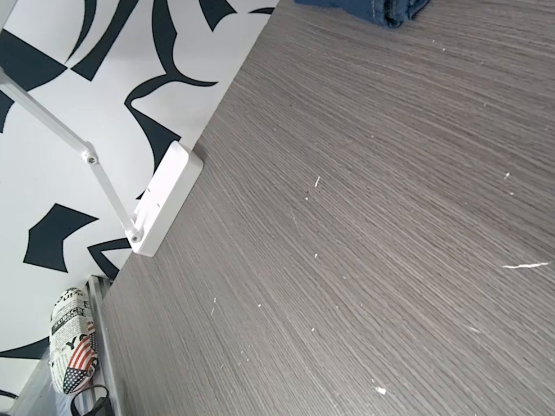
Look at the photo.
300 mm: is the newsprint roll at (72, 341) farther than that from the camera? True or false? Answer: True
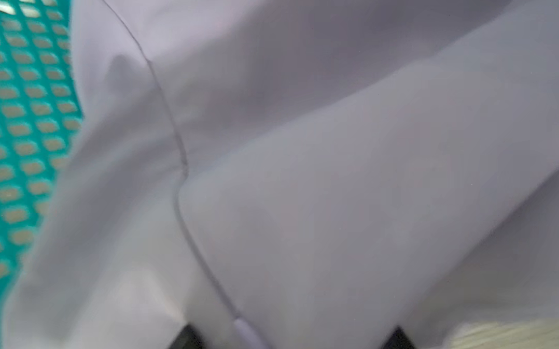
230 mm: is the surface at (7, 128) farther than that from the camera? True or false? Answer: False
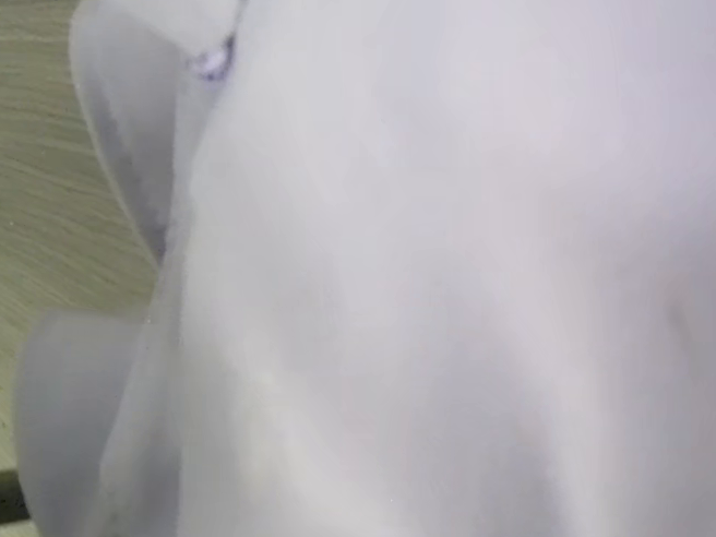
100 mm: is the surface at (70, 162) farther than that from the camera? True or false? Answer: True
